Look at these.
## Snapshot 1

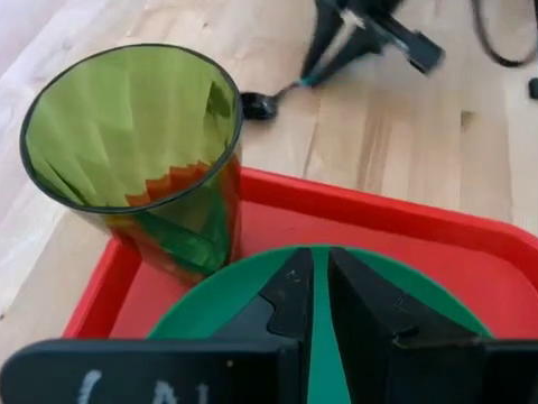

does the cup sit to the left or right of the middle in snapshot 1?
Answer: left
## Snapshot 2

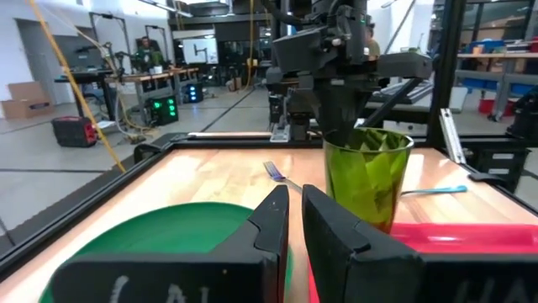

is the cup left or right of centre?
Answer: right
